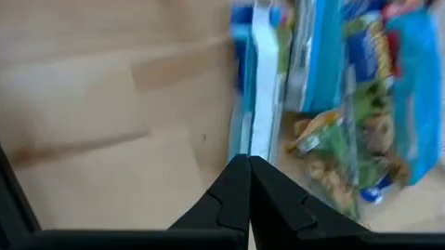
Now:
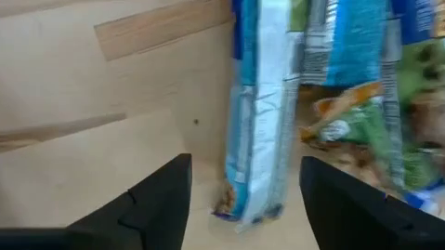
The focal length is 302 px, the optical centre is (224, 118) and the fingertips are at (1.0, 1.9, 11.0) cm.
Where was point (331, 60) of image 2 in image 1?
[306, 92]
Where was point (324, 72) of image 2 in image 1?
[302, 101]
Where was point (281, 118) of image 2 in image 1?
[270, 135]
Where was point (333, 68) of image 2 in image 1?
[308, 98]
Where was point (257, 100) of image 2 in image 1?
[255, 121]
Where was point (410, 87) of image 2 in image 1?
[362, 113]
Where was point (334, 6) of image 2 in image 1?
[308, 53]
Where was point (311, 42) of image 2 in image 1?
[292, 79]
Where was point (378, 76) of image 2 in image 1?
[340, 105]
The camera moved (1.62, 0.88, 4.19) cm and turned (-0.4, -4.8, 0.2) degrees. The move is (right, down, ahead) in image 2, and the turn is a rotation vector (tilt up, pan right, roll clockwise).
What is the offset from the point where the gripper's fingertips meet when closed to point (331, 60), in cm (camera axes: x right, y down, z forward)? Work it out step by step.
In image 1: (306, 92)
Lens distortion: small
With the camera's turn undone = (306, 92) rotated by (0.4, 4.8, -0.2) degrees = (334, 89)
Disparity in y = 89 - 60 = 29 px
Pixels from centre = 89 - 118 = -29 px
Depth = (focal length × move down - pixels from centre × move ahead) / disparity = (302 × 0.88 - (-29) × 4.19) / 29 = (265.76 - (-121.51)) / 29 = 387.27 / 29 = 13.4 cm
Right of the camera = (x - centre x) × depth / focal length = (331 - 224) × 13.4 / 302 = 4.7 cm
Down from the camera = (y - centre y) × depth / focal length = (60 - 118) × 13.4 / 302 = -2.6 cm
Offset = (right, down, depth) - fingertips = (4.7, -2.6, 13.4) - (1.0, 1.9, 11.0) = (3.7, -4.5, 2.4) cm
Would closing now pinch that exact spot? no
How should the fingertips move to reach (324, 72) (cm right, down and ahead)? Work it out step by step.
In image 1: (302, 101)
Lens distortion: small
With the camera's turn undone = (302, 101) rotated by (0.4, 4.8, -0.2) degrees = (330, 98)
Disparity in y = 98 - 72 = 26 px
Pixels from centre = 98 - 118 = -20 px
Depth = (focal length × move down - pixels from centre × move ahead) / disparity = (302 × 0.88 - (-20) × 4.19) / 26 = (265.76 - (-83.8)) / 26 = 349.56 / 26 = 13.4 cm
Right of the camera = (x - centre x) × depth / focal length = (324 - 224) × 13.4 / 302 = 4.4 cm
Down from the camera = (y - centre y) × depth / focal length = (72 - 118) × 13.4 / 302 = -2.0 cm
Offset = (right, down, depth) - fingertips = (4.4, -2.0, 13.4) - (1.0, 1.9, 11.0) = (3.4, -3.9, 2.4) cm
Would closing now pinch that exact spot? no
